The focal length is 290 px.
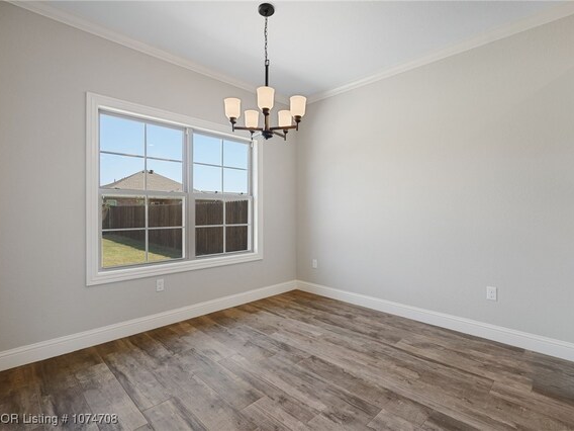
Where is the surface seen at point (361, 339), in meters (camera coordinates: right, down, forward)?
(0.71, 1.19, 2.81)

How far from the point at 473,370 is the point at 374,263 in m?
1.57

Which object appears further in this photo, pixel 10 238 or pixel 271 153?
pixel 271 153

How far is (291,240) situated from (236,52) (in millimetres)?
2626

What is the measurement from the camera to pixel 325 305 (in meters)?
3.82

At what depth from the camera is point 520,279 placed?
2.65 meters

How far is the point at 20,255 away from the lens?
7.49ft

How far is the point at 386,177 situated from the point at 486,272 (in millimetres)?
1436

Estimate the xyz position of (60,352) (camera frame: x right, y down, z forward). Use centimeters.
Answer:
(-192, 116, 245)

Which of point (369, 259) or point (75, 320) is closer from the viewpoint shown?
point (75, 320)

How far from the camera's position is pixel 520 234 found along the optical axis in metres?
2.65

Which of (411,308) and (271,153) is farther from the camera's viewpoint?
(271,153)

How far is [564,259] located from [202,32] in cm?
376

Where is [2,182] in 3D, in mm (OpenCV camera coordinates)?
(-2187, -252, 2215)

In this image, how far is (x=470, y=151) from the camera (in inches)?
115

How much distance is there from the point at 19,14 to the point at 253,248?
3.19 m

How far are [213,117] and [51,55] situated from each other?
1561 mm

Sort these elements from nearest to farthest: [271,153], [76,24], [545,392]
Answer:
[545,392] → [76,24] → [271,153]

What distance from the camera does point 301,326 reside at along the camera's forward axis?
3.12 metres

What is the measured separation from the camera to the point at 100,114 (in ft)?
9.13

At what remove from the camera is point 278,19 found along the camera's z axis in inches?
101

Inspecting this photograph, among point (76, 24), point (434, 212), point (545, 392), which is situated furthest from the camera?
point (434, 212)

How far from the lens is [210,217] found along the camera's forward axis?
3679 millimetres
